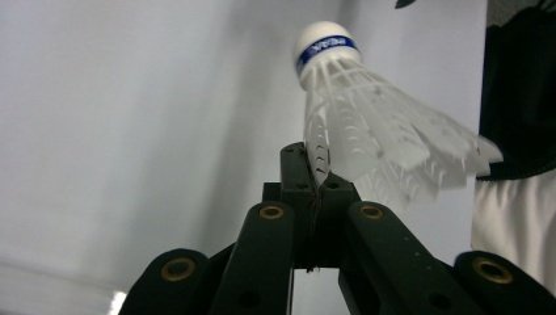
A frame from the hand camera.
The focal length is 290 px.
Measure the straight-line distance from the spot at [502, 105] to the spot at [354, 36]. Answer in centimeters. Answer in JSON.
=> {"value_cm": 15.4}
Measure the straight-line distance from the spot at [129, 143] to the spot at [109, 278]. Answer in centimeters. Answer in JSON.
=> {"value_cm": 10.4}
Measure the straight-line distance from the spot at [87, 147] to the spot at [226, 109]. Answer in centimeters. Answer in JSON.
=> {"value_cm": 11.6}
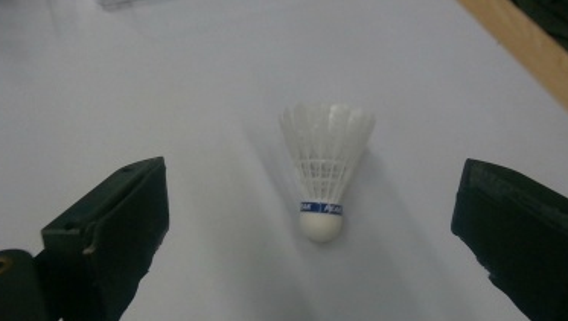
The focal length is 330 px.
Measure the straight-line distance from the spot at [72, 224] to the white feathered shuttlecock at [325, 174]. Answer in centimeters. Answer in JSON.
=> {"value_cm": 15.1}
Measure the straight-line distance from the spot at [337, 172] to the spot at [104, 168]. Answer in centimeters. Answer in JSON.
=> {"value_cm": 15.2}
Measure the straight-line distance from the spot at [436, 298] to the spot at [142, 245]. Answer in centimeters. Answer in JSON.
=> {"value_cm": 19.2}
